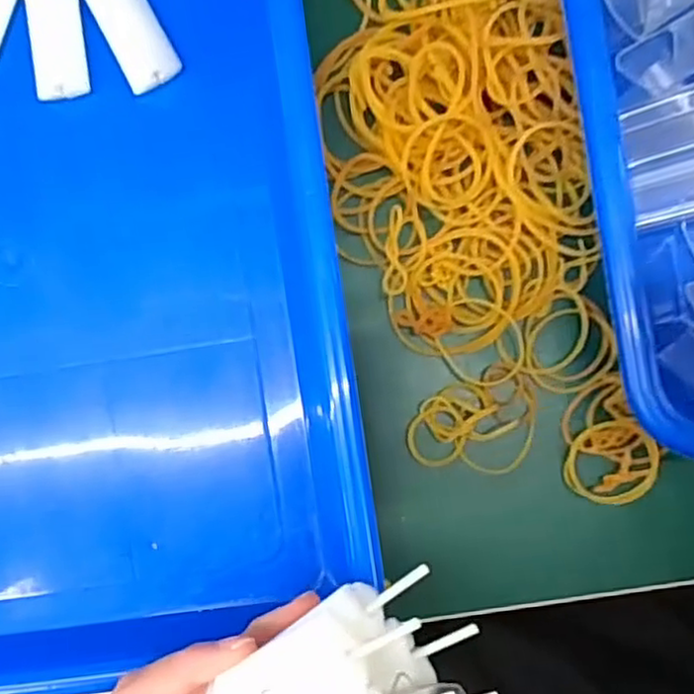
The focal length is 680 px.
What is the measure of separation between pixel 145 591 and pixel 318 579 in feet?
0.226

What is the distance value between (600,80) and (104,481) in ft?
0.747

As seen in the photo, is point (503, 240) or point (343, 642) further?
point (503, 240)

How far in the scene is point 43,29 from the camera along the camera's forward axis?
26.5 centimetres

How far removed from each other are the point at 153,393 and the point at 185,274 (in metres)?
0.049

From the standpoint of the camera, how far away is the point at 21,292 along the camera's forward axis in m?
0.262

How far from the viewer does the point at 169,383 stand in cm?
26.2

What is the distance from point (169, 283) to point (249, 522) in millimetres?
99

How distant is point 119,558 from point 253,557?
54mm

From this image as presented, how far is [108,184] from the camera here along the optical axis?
0.881 feet

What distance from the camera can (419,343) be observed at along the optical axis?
27.5 centimetres

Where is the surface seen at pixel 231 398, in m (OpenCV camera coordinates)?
(-0.045, 0.020, 0.262)

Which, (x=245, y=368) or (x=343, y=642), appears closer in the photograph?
(x=343, y=642)

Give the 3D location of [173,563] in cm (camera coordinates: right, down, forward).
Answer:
(-6.8, 8.5, 25.3)

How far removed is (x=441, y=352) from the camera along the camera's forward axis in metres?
0.273

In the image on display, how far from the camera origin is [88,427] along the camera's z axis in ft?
0.841

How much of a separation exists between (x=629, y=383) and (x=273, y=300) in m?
0.131

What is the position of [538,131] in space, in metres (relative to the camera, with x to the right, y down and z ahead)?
(0.069, -0.078, 0.280)

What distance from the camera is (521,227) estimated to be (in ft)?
0.890

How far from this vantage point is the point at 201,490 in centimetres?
25.7

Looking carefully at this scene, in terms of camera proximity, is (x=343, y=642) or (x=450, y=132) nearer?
(x=343, y=642)
